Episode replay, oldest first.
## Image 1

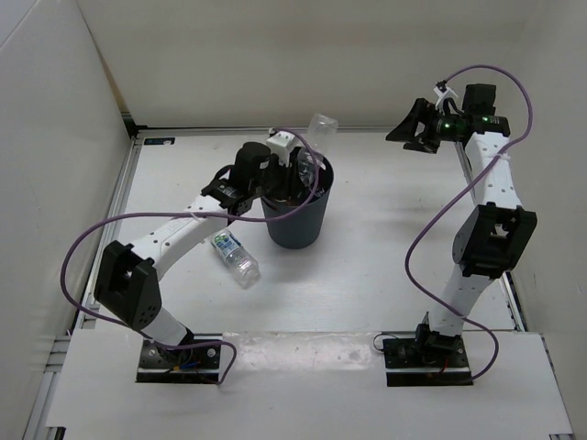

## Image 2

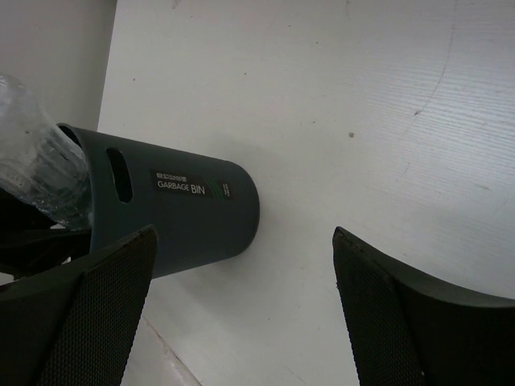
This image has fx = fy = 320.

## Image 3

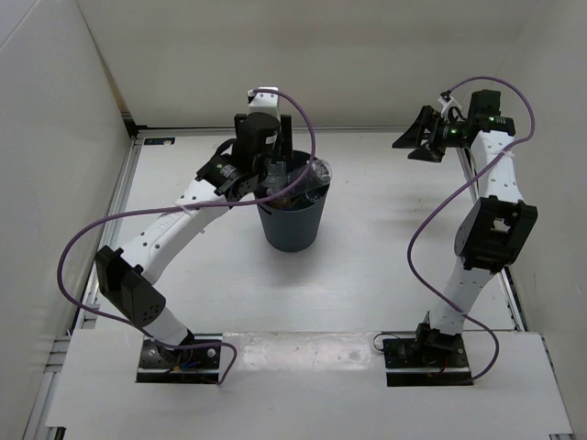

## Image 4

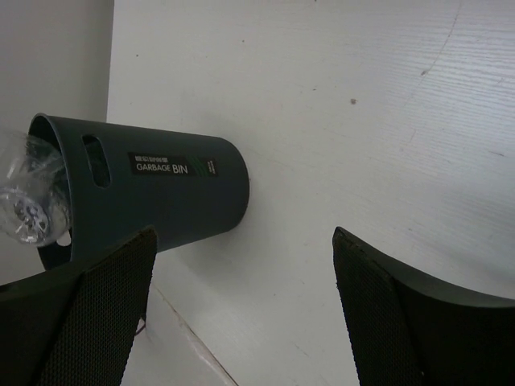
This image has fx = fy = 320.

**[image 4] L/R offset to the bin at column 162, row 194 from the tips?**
0.094 m left to line up with the bin at column 162, row 194.

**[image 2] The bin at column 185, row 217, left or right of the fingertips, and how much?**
Looks like 0.075 m left.

